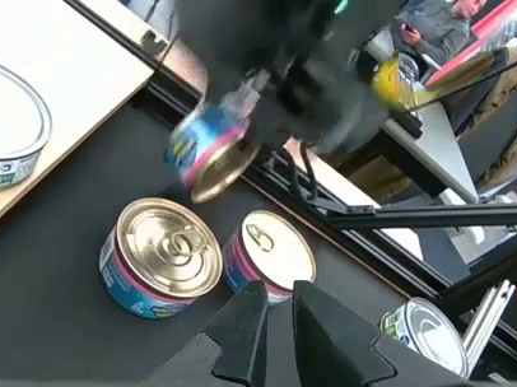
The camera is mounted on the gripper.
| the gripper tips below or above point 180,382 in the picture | Above |
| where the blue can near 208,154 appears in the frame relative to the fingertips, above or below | Above |
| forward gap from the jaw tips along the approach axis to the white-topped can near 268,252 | 24.8cm |
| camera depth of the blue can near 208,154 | 34.5cm |
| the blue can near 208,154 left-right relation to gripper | Left |
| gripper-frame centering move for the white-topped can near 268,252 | Right 1.5cm; down 8.8cm |
